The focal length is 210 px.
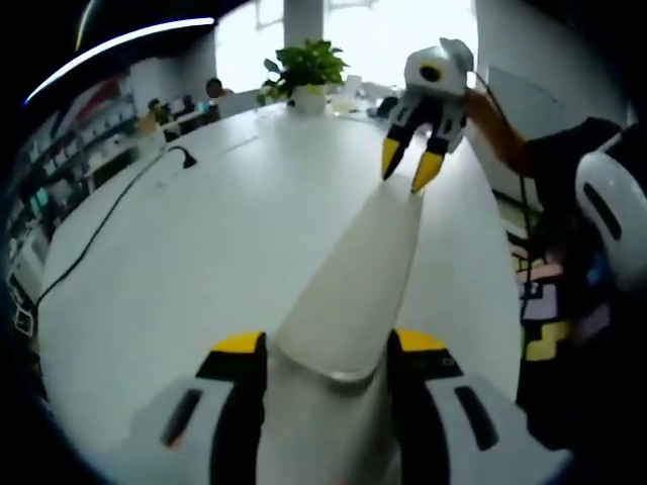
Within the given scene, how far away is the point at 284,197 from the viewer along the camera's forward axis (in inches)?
10.12

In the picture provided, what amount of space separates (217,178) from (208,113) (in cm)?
306.6

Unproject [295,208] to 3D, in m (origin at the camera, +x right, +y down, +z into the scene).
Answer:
(-0.039, -0.036, 0.238)

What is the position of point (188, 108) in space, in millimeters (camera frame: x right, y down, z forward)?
(-2174, -2029, 2237)

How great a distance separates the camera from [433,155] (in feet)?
0.613

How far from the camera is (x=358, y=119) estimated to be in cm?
65.4

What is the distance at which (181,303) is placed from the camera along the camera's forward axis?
141 millimetres

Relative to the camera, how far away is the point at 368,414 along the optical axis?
8.9cm

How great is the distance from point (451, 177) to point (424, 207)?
142 mm

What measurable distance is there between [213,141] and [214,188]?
0.378 m

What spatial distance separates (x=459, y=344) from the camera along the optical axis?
117 mm

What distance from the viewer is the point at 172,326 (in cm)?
12.4

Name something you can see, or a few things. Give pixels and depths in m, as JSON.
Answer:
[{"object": "white pot", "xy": [310, 99], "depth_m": 0.726}]

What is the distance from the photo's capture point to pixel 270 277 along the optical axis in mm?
166

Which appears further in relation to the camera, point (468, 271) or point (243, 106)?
point (243, 106)

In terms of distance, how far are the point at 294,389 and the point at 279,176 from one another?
0.920 ft

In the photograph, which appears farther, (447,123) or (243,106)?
(243,106)

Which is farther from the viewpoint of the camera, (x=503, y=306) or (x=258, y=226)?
(x=258, y=226)
